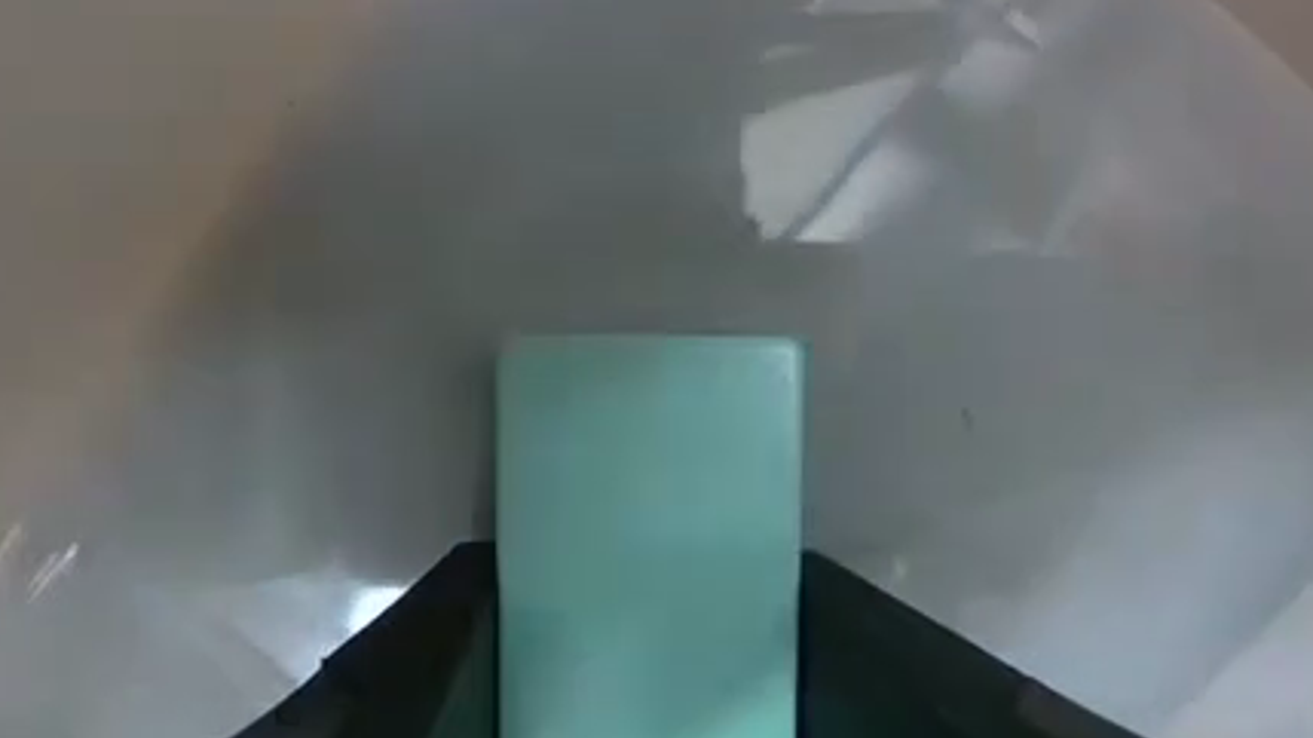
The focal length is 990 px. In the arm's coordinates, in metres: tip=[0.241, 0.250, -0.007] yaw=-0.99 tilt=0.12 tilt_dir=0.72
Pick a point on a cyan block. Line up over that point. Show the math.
Cyan block: at (647, 604)
Spot straight below the gripper: (667, 601)
Offset right in the image ≈ -0.003 m
Offset up in the image ≈ 0.006 m
Image right, in the arm's axes = (cos(yaw), sin(yaw)) = (cos(-0.99), sin(-0.99)) = (0.549, -0.836)
Image up, in the arm's axes = (-sin(yaw), cos(yaw)) = (0.836, 0.549)
Move = offset right * image right + offset up * image up = -0.003 * (0.549, -0.836) + 0.006 * (0.836, 0.549) = (0.003, 0.006) m
New position = tip + move = (0.241, 0.250) + (0.003, 0.006) = (0.244, 0.256) m
Distance to move = sqrt(0.003^2 + 0.006^2) = 0.007 m
Lined up before moving (within 0.02 m)? 0.007 < 0.02, so yes
